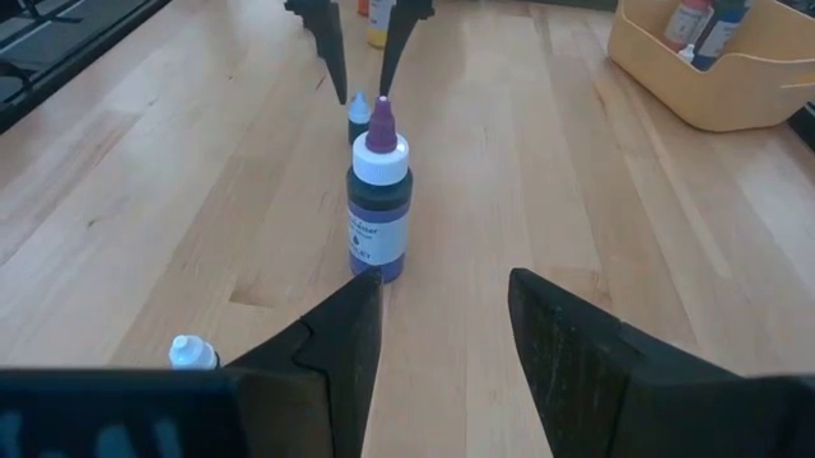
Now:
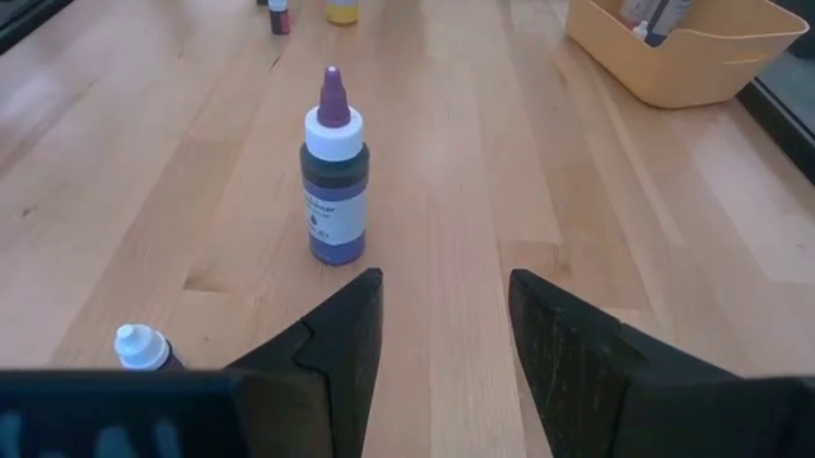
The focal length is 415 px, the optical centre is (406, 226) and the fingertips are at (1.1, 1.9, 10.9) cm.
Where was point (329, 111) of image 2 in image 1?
[377, 137]
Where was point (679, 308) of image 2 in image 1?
[726, 341]
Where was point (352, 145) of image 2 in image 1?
[398, 171]
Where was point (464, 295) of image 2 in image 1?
[501, 319]
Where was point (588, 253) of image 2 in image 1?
[630, 281]
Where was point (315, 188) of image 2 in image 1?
[359, 210]
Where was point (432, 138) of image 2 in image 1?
[471, 162]
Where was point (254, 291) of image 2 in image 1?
[295, 307]
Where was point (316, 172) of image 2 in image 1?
[361, 195]
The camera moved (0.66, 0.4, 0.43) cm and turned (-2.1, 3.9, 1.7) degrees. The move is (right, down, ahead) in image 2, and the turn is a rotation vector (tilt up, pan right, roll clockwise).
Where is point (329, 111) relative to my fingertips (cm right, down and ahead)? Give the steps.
In image 1: (377, 137)
Lens distortion: small
Without the rotation = (377, 137) rotated by (2.1, -3.9, -1.7) degrees = (345, 122)
Disparity in x = 345 - 329 = 16 px
Pixels from centre = 345 - 406 = -61 px
Depth = (focal length * move right - pixels from centre * move ahead) / disparity = (415 * 0.66 - (-61) * 0.43) / 16 = (273.9 - (-26.23)) / 16 = 300.13 / 16 = 18.8 cm
Right of the camera = (x - centre x) * depth / focal length = (329 - 406) * 18.8 / 415 = -3.5 cm
Down from the camera = (y - centre y) * depth / focal length = (111 - 226) * 18.8 / 415 = -5.2 cm
From the fingertips = (right, down, depth) - fingertips = (-3.5, -5.2, 18.8) - (1.1, 1.9, 10.9) = (-4.6, -7.1, 7.9) cm
Would the fingertips close on that exact spot? no
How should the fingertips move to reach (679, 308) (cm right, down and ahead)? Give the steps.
In image 1: (726, 341)
Lens distortion: small
Without the rotation = (726, 341) rotated by (2.1, -3.9, -1.7) degrees = (683, 311)
Disparity in x = 683 - 679 = 4 px, too small to triangulate
Estimated depth: about 25.0 cm
Right of the camera: about 16.6 cm
Down from the camera: about 5.0 cm
From the fingertips = (right, down, depth) - fingertips = (16.6, 5.0, 25.0) - (1.1, 1.9, 10.9) = (15.5, 3.1, 14.1) cm
Would the fingertips close on that exact spot? no
